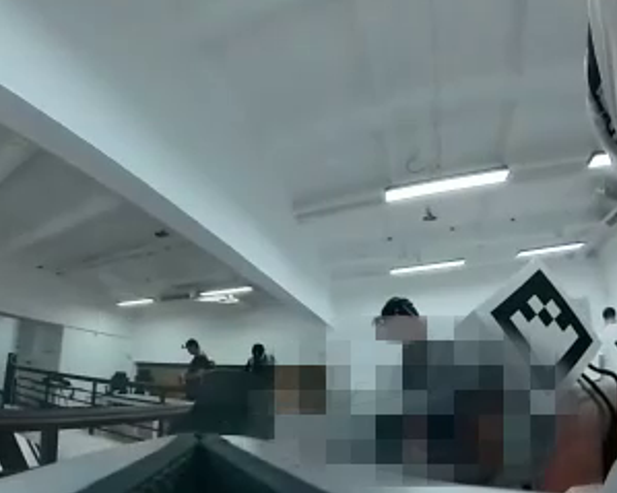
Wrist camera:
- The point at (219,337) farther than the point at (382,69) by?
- 3.6 m
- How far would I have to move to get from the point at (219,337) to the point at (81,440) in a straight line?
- 3.6 m
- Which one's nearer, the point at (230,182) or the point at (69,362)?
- the point at (230,182)
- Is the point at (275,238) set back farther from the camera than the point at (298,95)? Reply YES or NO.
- YES
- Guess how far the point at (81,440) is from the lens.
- 3.2 m
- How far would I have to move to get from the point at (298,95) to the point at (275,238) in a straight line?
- 1.6 m
